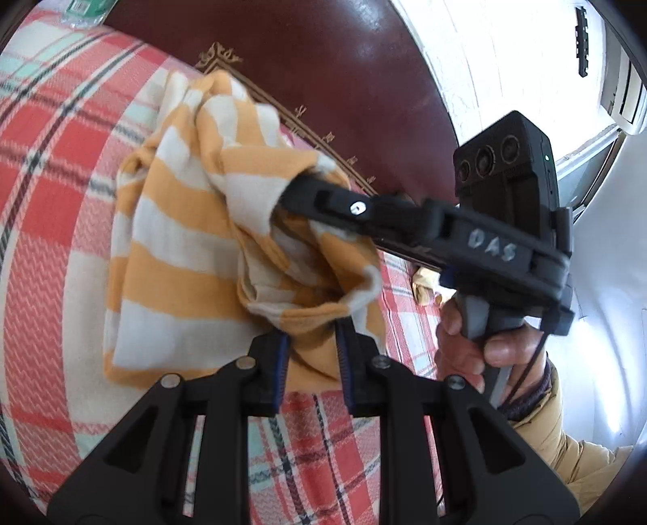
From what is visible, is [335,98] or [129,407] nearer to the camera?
[129,407]

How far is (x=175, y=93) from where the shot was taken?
5.34 inches

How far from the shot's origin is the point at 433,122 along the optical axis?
393 millimetres

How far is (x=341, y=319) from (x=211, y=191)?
0.357 feet

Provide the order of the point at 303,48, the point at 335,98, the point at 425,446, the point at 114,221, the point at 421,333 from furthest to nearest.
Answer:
the point at 421,333
the point at 335,98
the point at 303,48
the point at 114,221
the point at 425,446

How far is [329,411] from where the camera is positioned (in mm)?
159

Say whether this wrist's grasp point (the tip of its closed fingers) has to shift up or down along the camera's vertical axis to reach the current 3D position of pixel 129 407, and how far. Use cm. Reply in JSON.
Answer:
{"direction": "down", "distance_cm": 2.8}

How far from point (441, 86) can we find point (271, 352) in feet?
1.64

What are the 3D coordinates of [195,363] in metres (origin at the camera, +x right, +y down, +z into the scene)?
(-0.058, 0.052, 0.103)

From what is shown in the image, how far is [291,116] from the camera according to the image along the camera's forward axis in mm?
336

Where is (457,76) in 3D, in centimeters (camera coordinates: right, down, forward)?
(26.8, -33.6, 31.6)

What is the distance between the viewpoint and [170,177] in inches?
4.72

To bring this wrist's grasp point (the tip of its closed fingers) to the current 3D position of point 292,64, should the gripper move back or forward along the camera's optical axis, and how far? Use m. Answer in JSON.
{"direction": "forward", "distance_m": 0.131}

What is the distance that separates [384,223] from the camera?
0.09 meters

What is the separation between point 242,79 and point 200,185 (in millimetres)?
231

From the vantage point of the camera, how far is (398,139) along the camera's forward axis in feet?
1.37

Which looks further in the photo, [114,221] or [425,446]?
[114,221]

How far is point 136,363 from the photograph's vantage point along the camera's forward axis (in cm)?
7.8

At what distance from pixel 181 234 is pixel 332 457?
177mm

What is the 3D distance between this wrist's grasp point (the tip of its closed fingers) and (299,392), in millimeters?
55

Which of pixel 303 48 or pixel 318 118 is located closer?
pixel 303 48

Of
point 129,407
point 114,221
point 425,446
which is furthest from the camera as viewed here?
point 114,221

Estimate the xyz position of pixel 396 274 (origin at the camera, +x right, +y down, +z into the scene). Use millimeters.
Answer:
(151, 34, 444)

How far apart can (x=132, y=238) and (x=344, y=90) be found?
351 mm

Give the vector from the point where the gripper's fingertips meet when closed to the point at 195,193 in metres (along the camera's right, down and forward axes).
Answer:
(-0.072, -0.073, 0.004)

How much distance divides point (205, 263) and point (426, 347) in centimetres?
44.4

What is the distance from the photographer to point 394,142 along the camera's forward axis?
424mm
